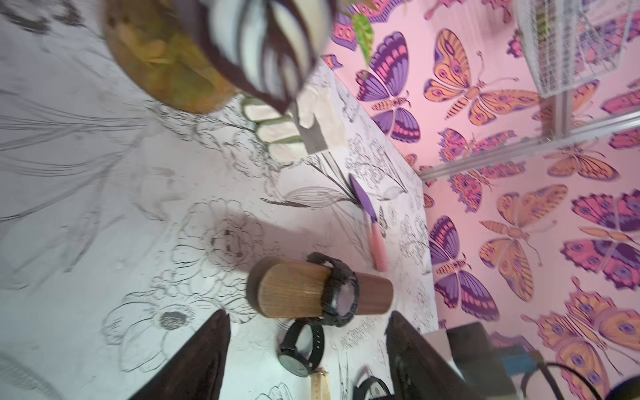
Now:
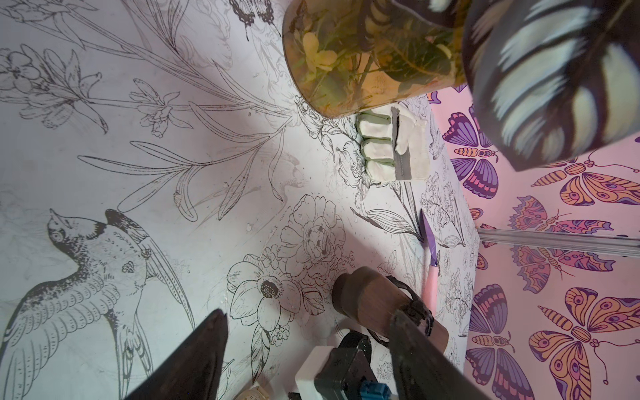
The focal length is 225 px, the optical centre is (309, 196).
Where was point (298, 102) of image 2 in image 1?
[152, 107]
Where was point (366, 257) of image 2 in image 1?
[296, 241]
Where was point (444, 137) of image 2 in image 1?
[358, 97]
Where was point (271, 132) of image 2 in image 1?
[121, 150]
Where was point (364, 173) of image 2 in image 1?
[269, 159]
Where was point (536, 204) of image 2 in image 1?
[454, 134]
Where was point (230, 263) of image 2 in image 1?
[102, 314]
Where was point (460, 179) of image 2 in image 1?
[386, 132]
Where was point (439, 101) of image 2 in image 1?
[340, 64]
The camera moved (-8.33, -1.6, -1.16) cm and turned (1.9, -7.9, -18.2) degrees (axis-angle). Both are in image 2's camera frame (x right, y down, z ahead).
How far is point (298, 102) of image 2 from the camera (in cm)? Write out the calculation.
In image 1: (152, 107)
Lens distortion: small
Without the rotation = (152, 107) rotated by (-1.9, 7.9, 18.2) degrees = (226, 85)
Shift in x = 226 - 298 = -72 px
Pixels from centre = 226 - 309 = -83 px
Depth = (focal length × move right - pixels from centre × move ahead) / shift = (225 × (-8.33) - (-83) × (-1.16)) / (-72) = (-1874.25 - 96.28) / (-72) = -1970.53 / (-72) = 27.4 cm
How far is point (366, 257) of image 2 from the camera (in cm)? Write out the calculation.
In image 1: (296, 241)
Lens distortion: small
Without the rotation = (296, 241) rotated by (-1.9, 7.9, 18.2) degrees = (312, 247)
Shift in x = 312 - 366 = -54 px
Pixels from centre = 312 - 309 = 3 px
Depth = (focal length × move right - pixels from centre × move ahead) / shift = (225 × (-8.33) - 3 × (-1.16)) / (-54) = (-1874.25 - (-3.48)) / (-54) = -1870.77 / (-54) = 34.6 cm
